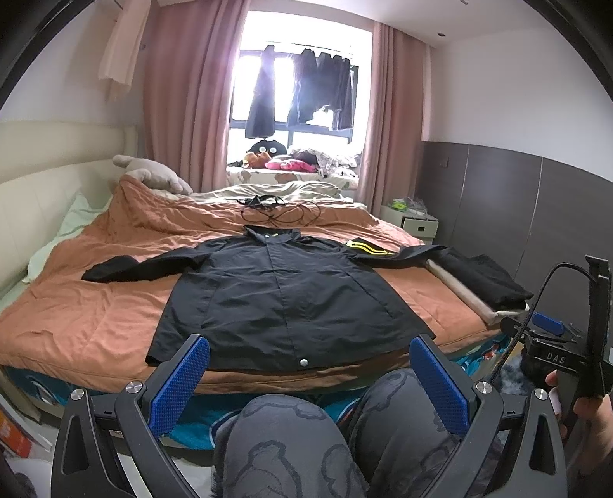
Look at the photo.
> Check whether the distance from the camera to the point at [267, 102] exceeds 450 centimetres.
No.
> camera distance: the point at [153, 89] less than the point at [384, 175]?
Yes.
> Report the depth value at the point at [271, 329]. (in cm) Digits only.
44
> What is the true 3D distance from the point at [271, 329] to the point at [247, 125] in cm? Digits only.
211
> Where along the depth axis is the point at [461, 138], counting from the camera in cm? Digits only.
160
